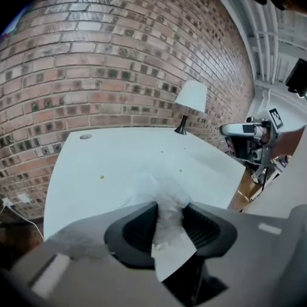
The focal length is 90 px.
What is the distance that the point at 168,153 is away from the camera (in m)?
0.361

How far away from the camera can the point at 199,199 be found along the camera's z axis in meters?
0.194

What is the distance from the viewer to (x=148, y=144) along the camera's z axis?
0.403 metres

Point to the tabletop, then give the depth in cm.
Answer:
[111,161], 27.3 cm

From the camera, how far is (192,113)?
2.510 ft

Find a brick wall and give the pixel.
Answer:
[92, 78]

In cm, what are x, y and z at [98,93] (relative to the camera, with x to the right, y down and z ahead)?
(-28.4, -29.7, 38.2)

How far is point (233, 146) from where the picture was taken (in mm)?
182

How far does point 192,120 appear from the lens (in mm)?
819

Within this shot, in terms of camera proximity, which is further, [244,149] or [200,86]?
[200,86]

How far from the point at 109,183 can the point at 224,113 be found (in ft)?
5.222

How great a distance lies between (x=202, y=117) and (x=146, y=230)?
3.506 ft

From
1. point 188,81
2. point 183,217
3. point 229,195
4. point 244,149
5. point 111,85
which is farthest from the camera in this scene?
point 188,81

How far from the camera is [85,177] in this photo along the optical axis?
20.4 centimetres

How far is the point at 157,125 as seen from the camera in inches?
26.09

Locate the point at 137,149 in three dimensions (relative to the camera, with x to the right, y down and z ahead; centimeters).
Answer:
(-6.5, -1.8, 35.7)

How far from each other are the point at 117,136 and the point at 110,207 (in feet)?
1.122

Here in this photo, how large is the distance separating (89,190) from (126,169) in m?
0.107

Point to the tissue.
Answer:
[152, 188]

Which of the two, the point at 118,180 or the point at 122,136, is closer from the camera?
the point at 118,180

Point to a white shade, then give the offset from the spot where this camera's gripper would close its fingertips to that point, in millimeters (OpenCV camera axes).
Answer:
(189, 97), offset (182, -400, 358)
